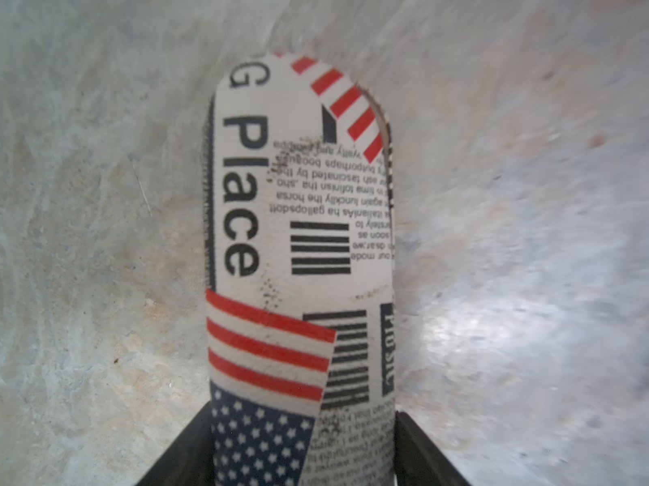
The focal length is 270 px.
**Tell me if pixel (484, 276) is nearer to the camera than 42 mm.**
no

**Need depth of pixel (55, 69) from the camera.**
The camera is 113 mm from pixel (55, 69).

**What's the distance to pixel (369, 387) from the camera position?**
Estimated at 68 mm.

